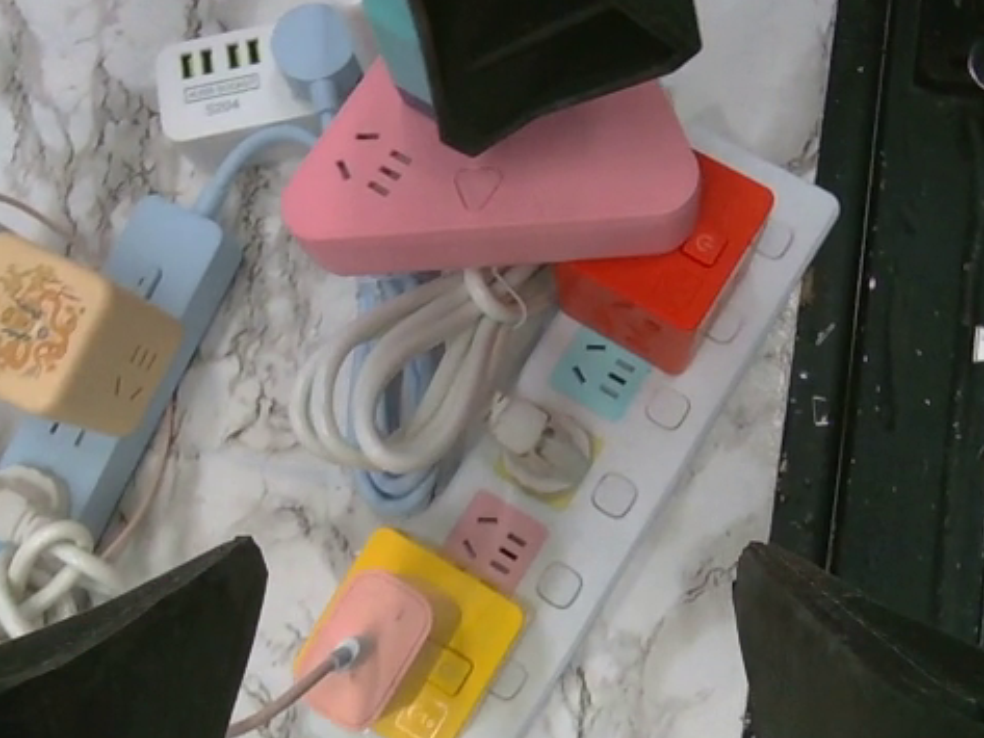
Question: Which side of the yellow adapter cube at (34, 329), right or left as the camera sees it, would you poke so that it slides closer to the white power strip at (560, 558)?
Answer: left

Question: Is it wrong to say that the white power strip sits left of the yellow adapter cube at (34, 329) from the camera's point of view?
Answer: yes

Question: Reading the image from its top edge downward, does the yellow adapter cube at (34, 329) come before the white power strip?
Answer: yes

